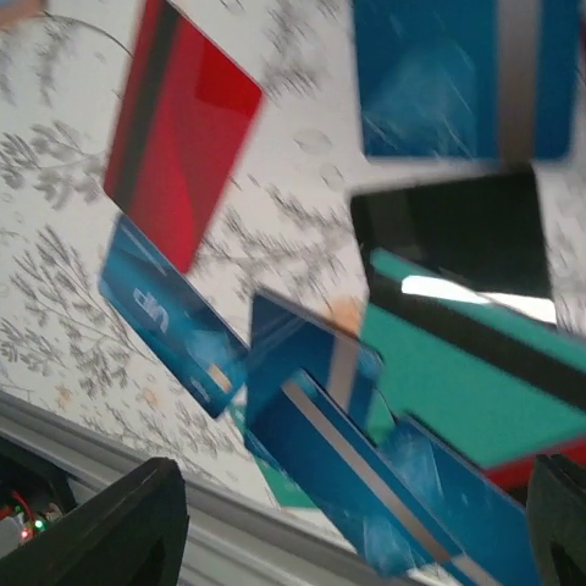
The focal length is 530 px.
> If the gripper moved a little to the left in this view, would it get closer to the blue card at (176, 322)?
yes
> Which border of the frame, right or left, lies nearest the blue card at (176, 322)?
left
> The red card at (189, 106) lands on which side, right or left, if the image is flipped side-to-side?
right
